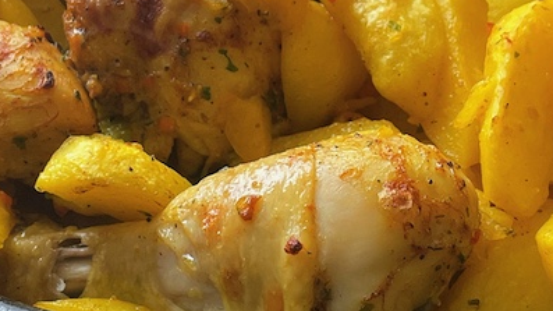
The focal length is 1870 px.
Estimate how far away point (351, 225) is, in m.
0.468
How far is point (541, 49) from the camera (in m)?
0.510
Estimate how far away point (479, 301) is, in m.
0.487
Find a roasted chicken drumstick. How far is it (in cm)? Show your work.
Location: (282, 246)
Opposite edges: (14, 279), (478, 221)
Apparent size = √((478 − 14)² + (279 − 221)²) = 468 px
Physical size ≈ 11.9 cm
Distance from the camera = focal length × physical size ÷ apparent size = 1870 × 11.9 ÷ 468 = 47.5 cm
